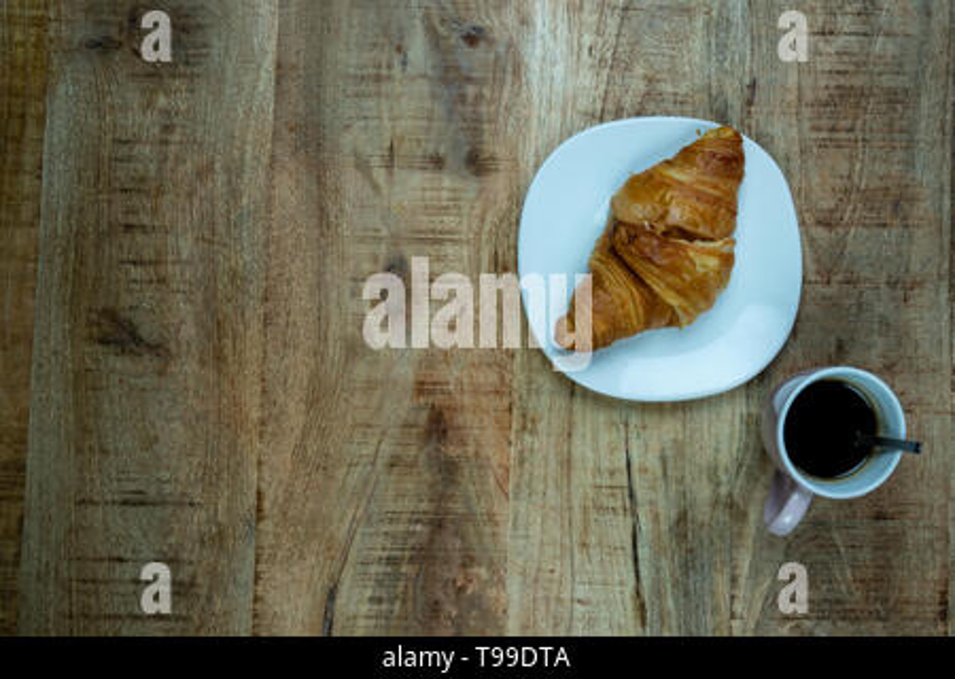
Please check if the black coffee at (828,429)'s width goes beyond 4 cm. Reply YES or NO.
YES.
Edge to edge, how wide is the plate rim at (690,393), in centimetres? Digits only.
19.8
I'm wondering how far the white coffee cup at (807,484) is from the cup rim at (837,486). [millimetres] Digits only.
20
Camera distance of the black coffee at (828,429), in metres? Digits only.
0.702
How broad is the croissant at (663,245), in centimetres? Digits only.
8.7
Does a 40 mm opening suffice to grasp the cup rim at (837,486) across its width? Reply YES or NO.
NO.
